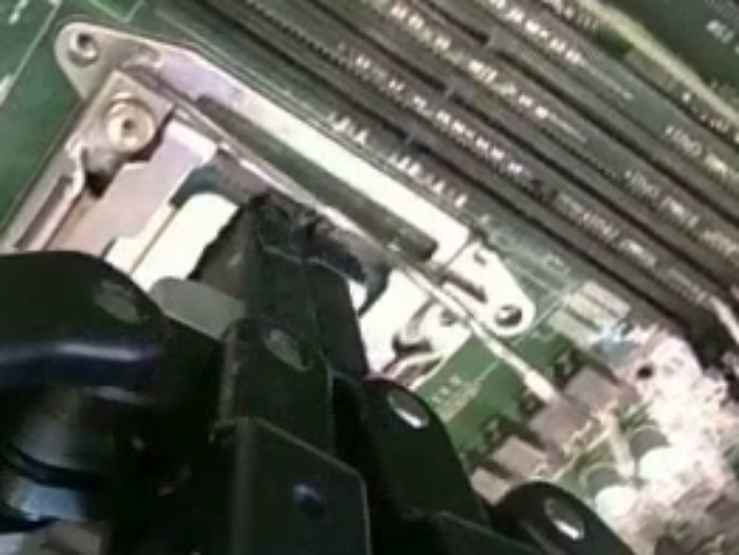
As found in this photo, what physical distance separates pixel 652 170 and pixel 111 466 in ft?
0.411

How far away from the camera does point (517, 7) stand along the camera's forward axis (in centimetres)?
18.6

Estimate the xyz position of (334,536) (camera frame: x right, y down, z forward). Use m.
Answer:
(-0.003, 0.021, 0.089)

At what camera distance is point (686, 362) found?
23.1 cm

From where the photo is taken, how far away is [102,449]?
0.350 feet

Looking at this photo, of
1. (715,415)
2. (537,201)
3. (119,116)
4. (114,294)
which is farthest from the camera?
(715,415)

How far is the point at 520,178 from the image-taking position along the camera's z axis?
20.5 centimetres

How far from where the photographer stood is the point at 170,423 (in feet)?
0.362

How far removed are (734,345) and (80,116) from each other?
4.92 inches

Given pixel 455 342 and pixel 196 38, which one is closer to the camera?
pixel 196 38

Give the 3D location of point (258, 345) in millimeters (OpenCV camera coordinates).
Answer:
(-13, 8, 125)

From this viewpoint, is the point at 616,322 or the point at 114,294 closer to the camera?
the point at 114,294

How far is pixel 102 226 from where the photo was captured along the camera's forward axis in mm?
194

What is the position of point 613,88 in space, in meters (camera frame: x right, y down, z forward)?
(0.040, -0.031, 0.196)

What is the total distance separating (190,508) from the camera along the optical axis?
3.75 inches

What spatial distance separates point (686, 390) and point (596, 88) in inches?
2.79

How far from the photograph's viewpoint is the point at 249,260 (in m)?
0.146

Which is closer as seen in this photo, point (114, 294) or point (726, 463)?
point (114, 294)

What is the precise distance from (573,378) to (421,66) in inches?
2.80

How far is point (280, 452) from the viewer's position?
0.096m

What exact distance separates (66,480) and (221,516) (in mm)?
27

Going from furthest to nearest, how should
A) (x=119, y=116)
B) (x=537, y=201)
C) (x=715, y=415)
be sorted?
(x=715, y=415) → (x=537, y=201) → (x=119, y=116)

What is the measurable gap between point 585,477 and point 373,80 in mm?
101
